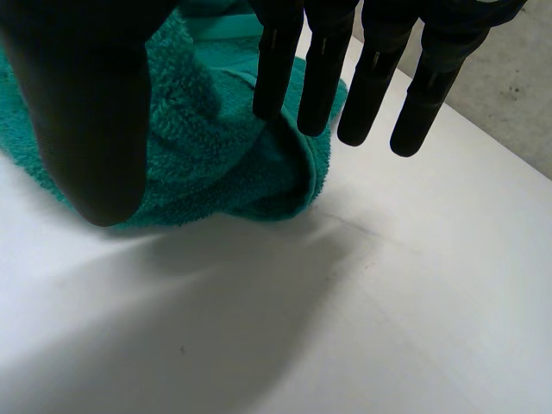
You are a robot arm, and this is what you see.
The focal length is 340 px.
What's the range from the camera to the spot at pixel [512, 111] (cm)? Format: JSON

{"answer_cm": 56.1}

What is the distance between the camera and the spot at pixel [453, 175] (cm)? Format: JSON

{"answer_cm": 36.4}

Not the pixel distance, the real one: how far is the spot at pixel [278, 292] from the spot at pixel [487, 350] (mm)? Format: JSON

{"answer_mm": 133}

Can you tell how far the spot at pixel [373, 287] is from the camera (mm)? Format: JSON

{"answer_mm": 195}

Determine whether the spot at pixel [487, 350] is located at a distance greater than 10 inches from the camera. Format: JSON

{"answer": false}

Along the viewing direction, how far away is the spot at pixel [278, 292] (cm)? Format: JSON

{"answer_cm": 16.9}

